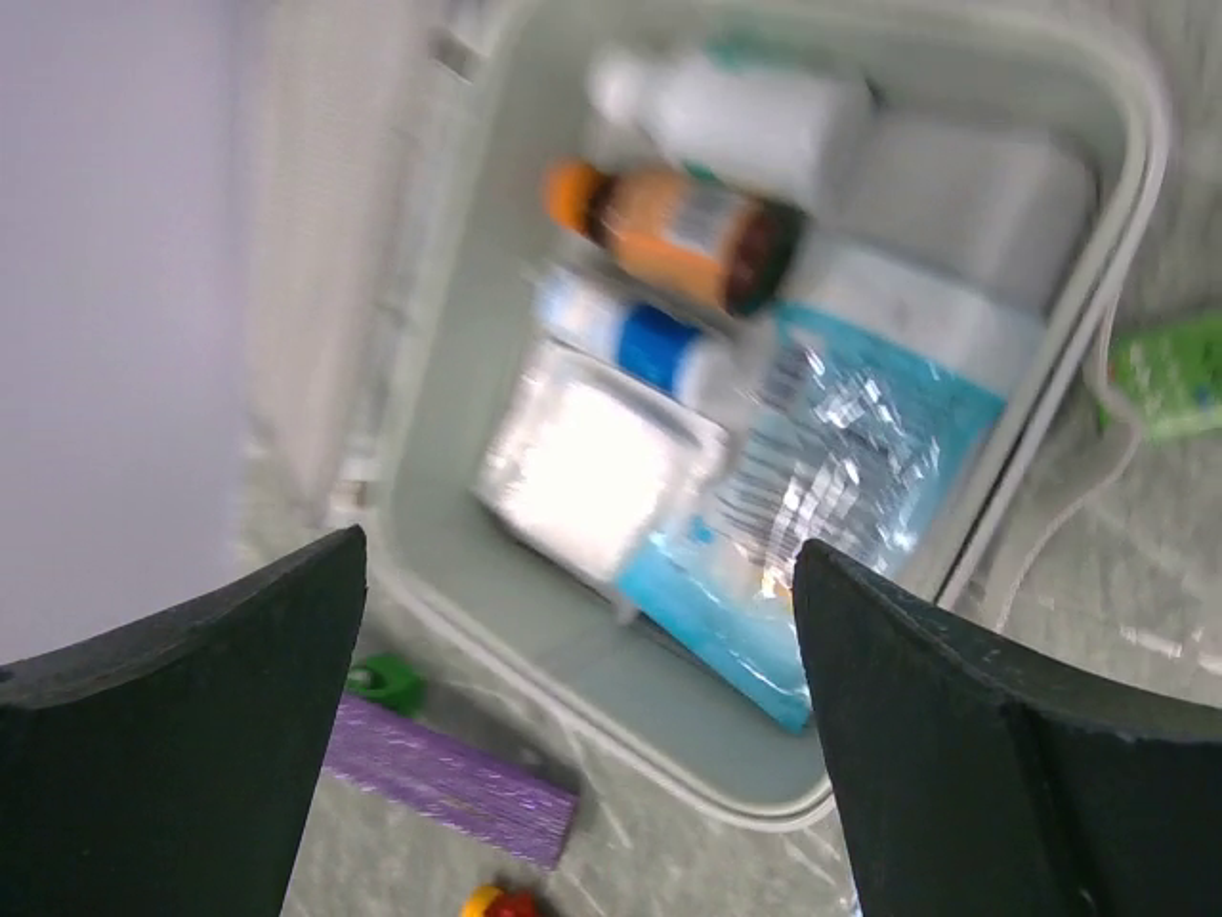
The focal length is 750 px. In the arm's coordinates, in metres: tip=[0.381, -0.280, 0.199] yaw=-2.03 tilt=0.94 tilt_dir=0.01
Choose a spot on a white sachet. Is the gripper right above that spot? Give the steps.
White sachet: pixel (594, 449)
Spot straight below the gripper: (814, 485)
Gap right in the picture ~ -0.098 m
Gap up in the picture ~ 0.009 m
Picture right, in the arm's axes = (cos(yaw), sin(yaw)) = (cos(-2.03), sin(-2.03)) = (-0.443, -0.896)
Picture up, in the arm's axes = (-sin(yaw), cos(yaw)) = (0.896, -0.443)
Move = gap right * picture right + gap up * picture up = -0.098 * (-0.443, -0.896) + 0.009 * (0.896, -0.443) = (0.051, 0.084) m
Target = tip + move = (0.381, -0.280) + (0.051, 0.084) = (0.432, -0.196) m
Length of the move = sqrt(0.051**2 + 0.084**2) = 0.098 m
Lined up (within 0.02 m)? 0.098 >= 0.02, so no
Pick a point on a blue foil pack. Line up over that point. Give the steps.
Blue foil pack: pixel (841, 461)
Spot straight below the gripper: (814, 485)
Gap right in the picture ~ 0.010 m
Gap up in the picture ~ 0.009 m
Picture right, in the arm's axes = (cos(yaw), sin(yaw)) = (cos(-2.03), sin(-2.03)) = (-0.443, -0.896)
Picture up, in the arm's axes = (-sin(yaw), cos(yaw)) = (0.896, -0.443)
Move = gap right * picture right + gap up * picture up = 0.010 * (-0.443, -0.896) + 0.009 * (0.896, -0.443) = (0.004, -0.013) m
Target = tip + move = (0.381, -0.280) + (0.004, -0.013) = (0.385, -0.293) m
Length of the move = sqrt(0.004**2 + (-0.013)**2) = 0.014 m
Lined up already (within 0.02 m)? 0.014 < 0.02, so yes
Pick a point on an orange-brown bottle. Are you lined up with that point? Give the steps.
Orange-brown bottle: pixel (669, 237)
Spot straight below the gripper: (814, 485)
Gap right in the picture ~ -0.047 m
Gap up in the picture ~ 0.091 m
Picture right, in the arm's axes = (cos(yaw), sin(yaw)) = (cos(-2.03), sin(-2.03)) = (-0.443, -0.896)
Picture up, in the arm's axes = (-sin(yaw), cos(yaw)) = (0.896, -0.443)
Move = gap right * picture right + gap up * picture up = -0.047 * (-0.443, -0.896) + 0.091 * (0.896, -0.443) = (0.102, 0.002) m
Target = tip + move = (0.381, -0.280) + (0.102, 0.002) = (0.483, -0.278) m
Length of the move = sqrt(0.102**2 + 0.002**2) = 0.102 m
Lined up (within 0.02 m)? 0.102 >= 0.02, so no
